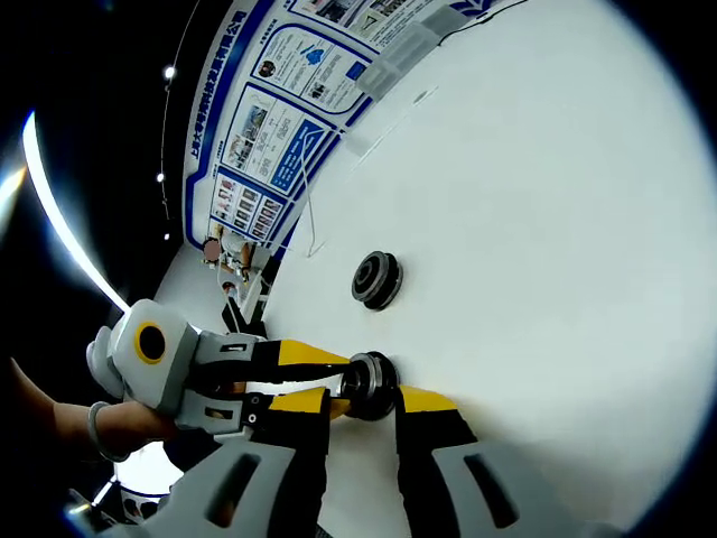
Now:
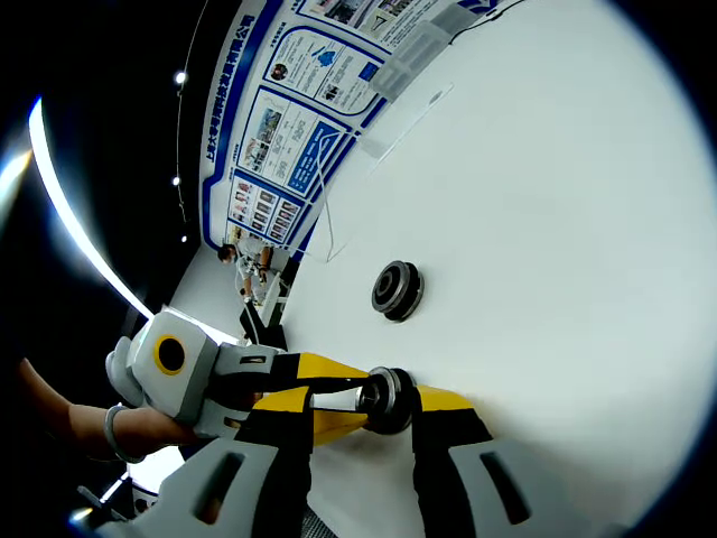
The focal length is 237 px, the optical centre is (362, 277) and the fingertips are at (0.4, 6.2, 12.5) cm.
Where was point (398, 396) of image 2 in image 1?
[378, 381]
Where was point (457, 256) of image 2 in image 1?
[436, 246]
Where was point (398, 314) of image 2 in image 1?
[377, 302]
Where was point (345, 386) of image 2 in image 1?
[327, 372]
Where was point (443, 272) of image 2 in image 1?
[422, 264]
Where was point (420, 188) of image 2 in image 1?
[402, 183]
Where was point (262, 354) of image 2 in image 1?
[242, 342]
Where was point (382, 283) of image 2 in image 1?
[362, 272]
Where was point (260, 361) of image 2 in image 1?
[240, 349]
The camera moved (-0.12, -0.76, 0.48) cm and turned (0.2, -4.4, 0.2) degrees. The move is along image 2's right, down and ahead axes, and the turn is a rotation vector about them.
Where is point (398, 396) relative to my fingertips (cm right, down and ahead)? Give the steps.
In image 1: (378, 381)
Lens distortion: too large to triangulate
Depth ≈ 11.5 cm
Right of the camera ≈ 1.9 cm
Down from the camera ≈ 6.4 cm
From the fingertips = (right, down, depth) − fingertips = (1.9, 6.4, 11.5) − (0.4, 6.2, 12.5) = (1.5, 0.2, -1.0) cm
Between the fingers? yes
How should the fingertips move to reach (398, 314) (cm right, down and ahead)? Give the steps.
In image 1: (377, 302)
Lens distortion: small
Without the rotation = (377, 302) rotated by (-0.2, 4.4, -0.2) degrees = (395, 303)
Parallax in y = 303 − 314 = -11 px
Pixels from centre = 303 − 277 = 26 px
Depth = (focal length × move down − pixels from centre × move ahead) / parallax = (237 × (-0.76) − 26 × 0.48) / (-11) = (-180.12 − 12.48) / (-11) = -192.6 / (-11) = 17.5 cm
Right of the camera = (x − centre x) × depth / focal length = (398 − 362) × 17.5 / 237 = 2.7 cm
Down from the camera = (y − centre y) × depth / focal length = (314 − 277) × 17.5 / 237 = 2.7 cm
From the fingertips = (right, down, depth) − fingertips = (2.7, 2.7, 17.5) − (0.4, 6.2, 12.5) = (2.3, -3.5, 5.0) cm
Between the fingers? no
